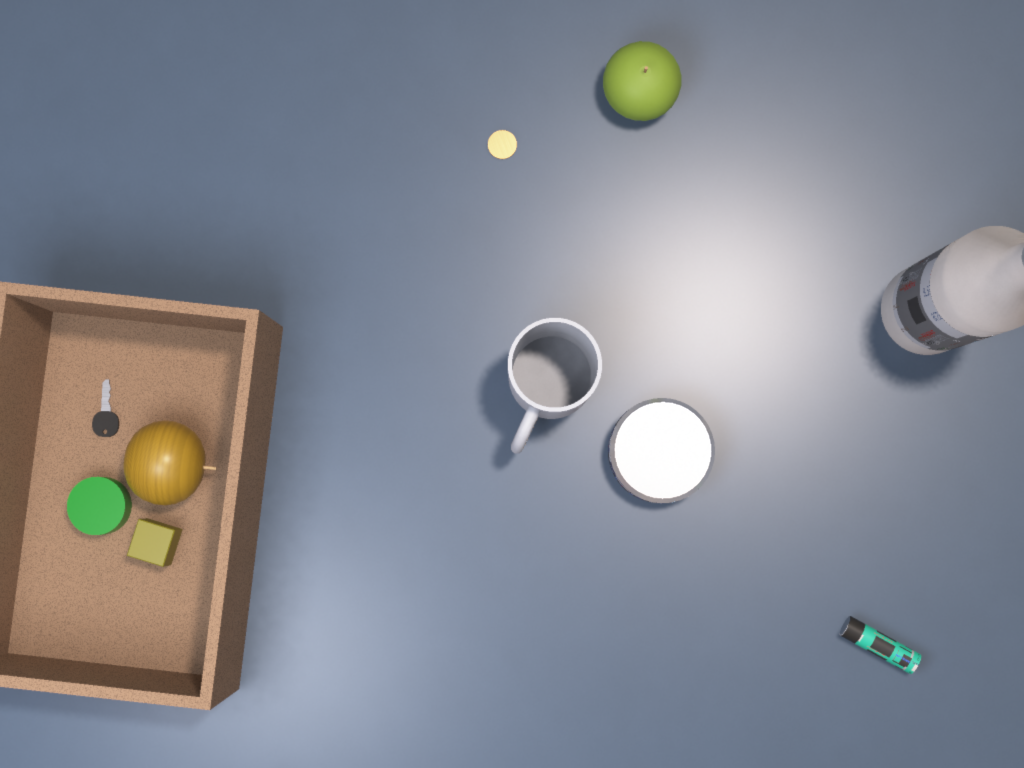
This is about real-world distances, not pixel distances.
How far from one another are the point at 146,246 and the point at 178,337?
0.08 metres

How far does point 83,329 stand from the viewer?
126.5 cm

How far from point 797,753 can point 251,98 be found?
70.7 cm

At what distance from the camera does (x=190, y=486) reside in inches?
47.58

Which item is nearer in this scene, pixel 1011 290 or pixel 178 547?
pixel 1011 290

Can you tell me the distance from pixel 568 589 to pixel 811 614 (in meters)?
0.20

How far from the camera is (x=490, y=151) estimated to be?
50.24 inches

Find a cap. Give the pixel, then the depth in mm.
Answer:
(99, 505), 1233 mm

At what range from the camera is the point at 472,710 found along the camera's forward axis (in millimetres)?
1246

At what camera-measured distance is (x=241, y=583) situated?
1.20 metres

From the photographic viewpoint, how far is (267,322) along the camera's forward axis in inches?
46.88

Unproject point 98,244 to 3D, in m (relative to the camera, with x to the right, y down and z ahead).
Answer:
(-0.346, -0.117, 1.273)

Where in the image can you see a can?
(661, 450)

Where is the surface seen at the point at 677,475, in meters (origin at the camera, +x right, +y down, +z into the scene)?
(0.133, 0.074, 1.224)

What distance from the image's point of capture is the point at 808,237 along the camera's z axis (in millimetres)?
1273

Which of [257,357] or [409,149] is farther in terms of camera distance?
[409,149]

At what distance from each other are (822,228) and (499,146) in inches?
10.98

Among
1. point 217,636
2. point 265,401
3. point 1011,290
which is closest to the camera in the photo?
point 1011,290

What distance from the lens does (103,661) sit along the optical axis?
124.6 cm
